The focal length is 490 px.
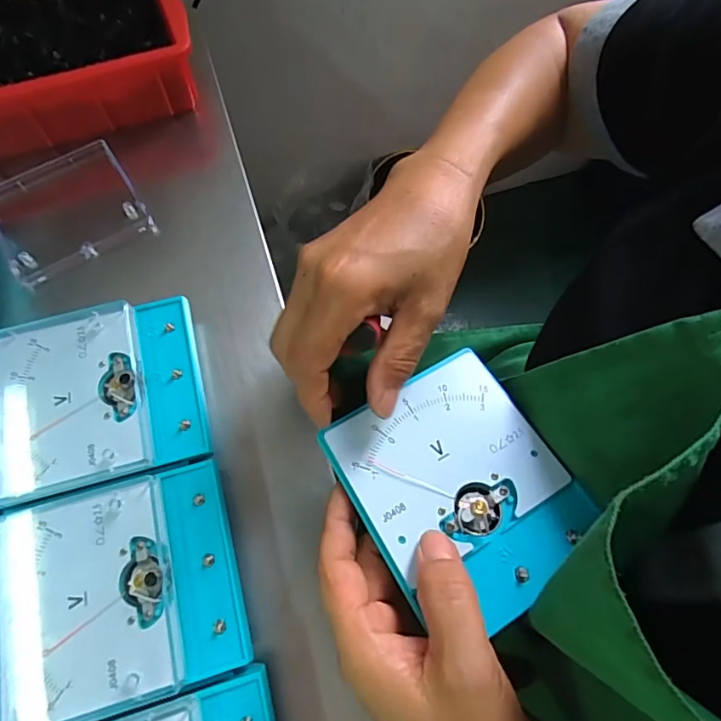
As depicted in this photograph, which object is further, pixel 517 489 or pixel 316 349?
pixel 517 489

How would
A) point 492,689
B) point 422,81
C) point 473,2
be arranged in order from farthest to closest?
point 422,81 > point 473,2 > point 492,689

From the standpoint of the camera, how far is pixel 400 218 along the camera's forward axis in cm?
22.2

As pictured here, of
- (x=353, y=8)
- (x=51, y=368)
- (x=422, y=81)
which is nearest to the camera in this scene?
(x=51, y=368)

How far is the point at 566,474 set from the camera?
0.804 ft

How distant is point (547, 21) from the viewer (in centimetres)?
31.0

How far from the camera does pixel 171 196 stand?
1.190 feet

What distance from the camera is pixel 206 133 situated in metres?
0.38

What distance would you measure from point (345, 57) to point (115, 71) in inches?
18.76

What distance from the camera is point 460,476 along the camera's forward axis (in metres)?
0.24

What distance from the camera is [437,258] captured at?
8.71 inches

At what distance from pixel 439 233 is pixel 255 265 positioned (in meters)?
0.16

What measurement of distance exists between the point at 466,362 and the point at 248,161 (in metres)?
0.71

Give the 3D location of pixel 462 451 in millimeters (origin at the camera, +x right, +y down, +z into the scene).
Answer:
(50, 44, 250)

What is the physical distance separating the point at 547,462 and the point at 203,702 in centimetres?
19.6

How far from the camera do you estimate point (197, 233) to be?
0.36m

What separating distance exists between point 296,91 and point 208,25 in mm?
169

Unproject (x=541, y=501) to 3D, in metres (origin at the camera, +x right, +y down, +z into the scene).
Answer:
(0.084, 0.065, 0.240)

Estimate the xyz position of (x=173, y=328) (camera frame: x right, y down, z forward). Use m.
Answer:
(-0.114, -0.020, 0.292)

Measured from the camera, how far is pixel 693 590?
191 millimetres

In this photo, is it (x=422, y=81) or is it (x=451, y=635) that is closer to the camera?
(x=451, y=635)

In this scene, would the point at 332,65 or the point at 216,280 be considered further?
the point at 332,65

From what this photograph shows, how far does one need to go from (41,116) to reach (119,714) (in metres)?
0.37
